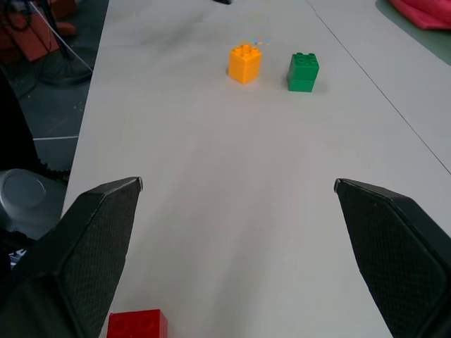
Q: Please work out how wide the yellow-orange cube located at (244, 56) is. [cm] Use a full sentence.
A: In reality, the yellow-orange cube located at (244, 56) is 4 cm wide.
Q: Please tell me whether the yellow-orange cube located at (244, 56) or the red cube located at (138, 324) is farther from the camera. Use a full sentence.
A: Of the yellow-orange cube located at (244, 56) and the red cube located at (138, 324), the one with the larger depth is the yellow-orange cube.
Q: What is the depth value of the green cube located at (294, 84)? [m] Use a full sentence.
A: The distance from the camera to the green cube located at (294, 84) is 0.36 m.
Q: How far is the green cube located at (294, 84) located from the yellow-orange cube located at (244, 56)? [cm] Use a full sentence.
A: The distance separating the green cube located at (294, 84) and the yellow-orange cube located at (244, 56) is roughly 7 cm.
